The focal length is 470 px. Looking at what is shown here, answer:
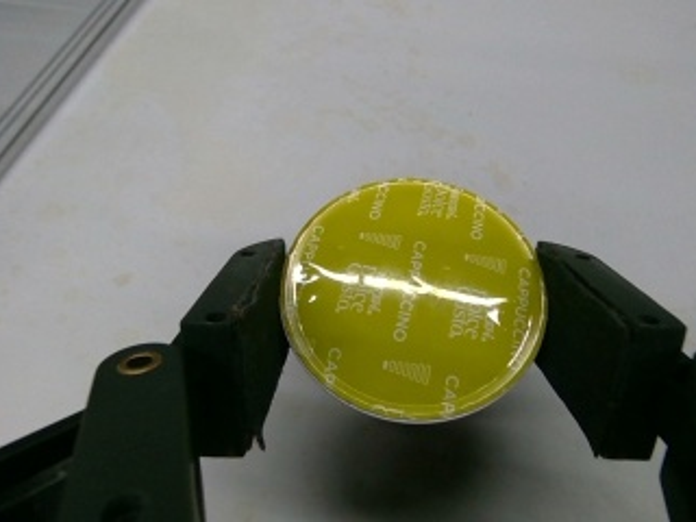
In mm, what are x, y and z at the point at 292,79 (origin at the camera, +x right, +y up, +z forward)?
(-24, 78, 205)

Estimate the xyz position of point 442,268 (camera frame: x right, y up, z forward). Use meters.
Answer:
(0.017, -0.001, 0.083)

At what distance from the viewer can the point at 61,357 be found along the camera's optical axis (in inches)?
5.53

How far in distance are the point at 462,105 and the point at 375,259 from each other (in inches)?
5.13

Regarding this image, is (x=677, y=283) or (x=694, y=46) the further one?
(x=694, y=46)

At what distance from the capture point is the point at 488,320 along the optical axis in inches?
3.09

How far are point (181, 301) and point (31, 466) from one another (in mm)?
86

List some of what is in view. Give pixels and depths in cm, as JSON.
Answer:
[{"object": "yellow foil lid", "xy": [412, 299], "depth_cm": 8.0}]

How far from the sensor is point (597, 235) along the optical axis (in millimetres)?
152

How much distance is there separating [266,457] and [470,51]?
0.186 m

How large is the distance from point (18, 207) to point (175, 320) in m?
0.081

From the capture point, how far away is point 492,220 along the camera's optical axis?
0.088m

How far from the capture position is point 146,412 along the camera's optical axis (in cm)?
5.7

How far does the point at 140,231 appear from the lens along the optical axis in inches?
6.46

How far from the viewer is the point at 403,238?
86 millimetres

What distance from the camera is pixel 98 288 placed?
15.3 centimetres

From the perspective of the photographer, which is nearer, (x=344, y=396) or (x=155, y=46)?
(x=344, y=396)
